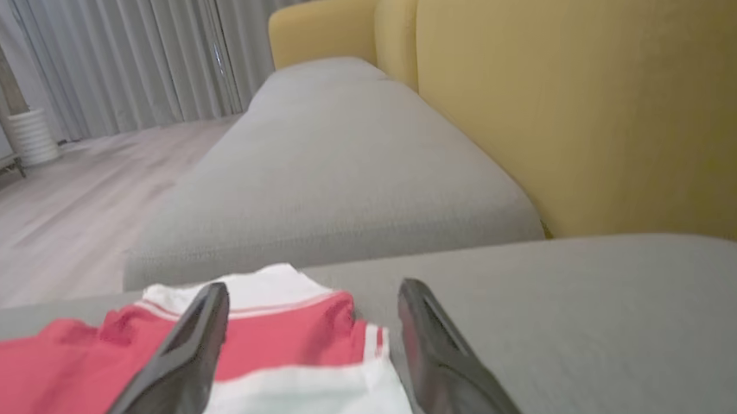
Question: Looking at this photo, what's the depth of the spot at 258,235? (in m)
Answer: about 0.522 m

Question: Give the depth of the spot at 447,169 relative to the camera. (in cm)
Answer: about 61.1 cm

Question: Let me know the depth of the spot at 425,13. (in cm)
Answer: about 131.7 cm

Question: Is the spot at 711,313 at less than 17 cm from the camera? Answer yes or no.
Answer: no

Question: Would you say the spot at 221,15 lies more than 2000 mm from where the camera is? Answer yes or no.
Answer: yes

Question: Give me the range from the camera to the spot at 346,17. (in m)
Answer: about 2.559 m

